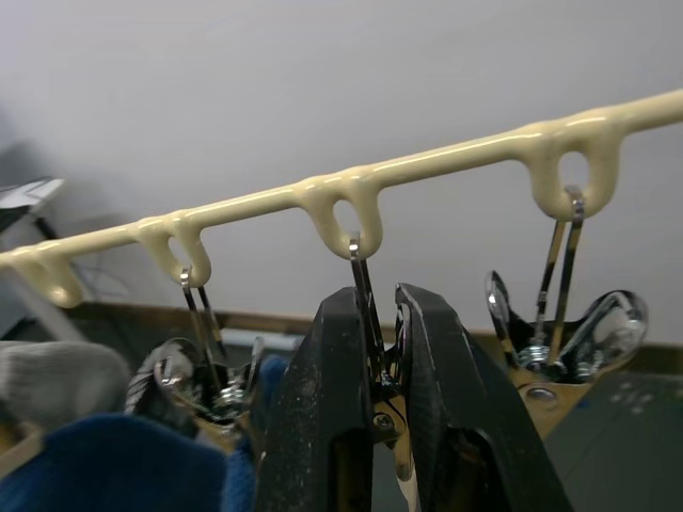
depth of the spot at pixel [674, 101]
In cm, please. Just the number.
8.7
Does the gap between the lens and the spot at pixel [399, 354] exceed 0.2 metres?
No.
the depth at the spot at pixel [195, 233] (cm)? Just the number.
11.7
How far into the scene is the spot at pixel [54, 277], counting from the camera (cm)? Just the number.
13.2
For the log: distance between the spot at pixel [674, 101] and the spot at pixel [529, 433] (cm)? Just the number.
7.8
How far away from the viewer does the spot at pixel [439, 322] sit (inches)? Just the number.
3.1
